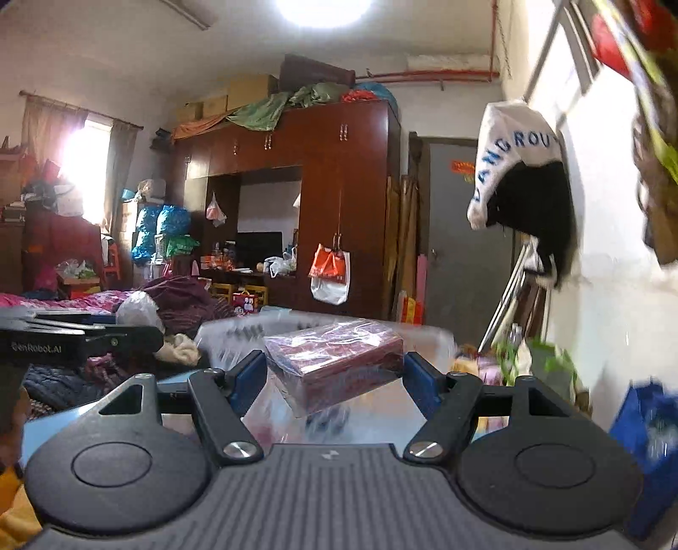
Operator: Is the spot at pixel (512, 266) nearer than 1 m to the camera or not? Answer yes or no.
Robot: no
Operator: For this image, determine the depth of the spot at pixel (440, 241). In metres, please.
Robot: 2.6 m
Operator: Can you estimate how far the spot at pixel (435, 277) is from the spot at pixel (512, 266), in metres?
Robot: 0.7 m
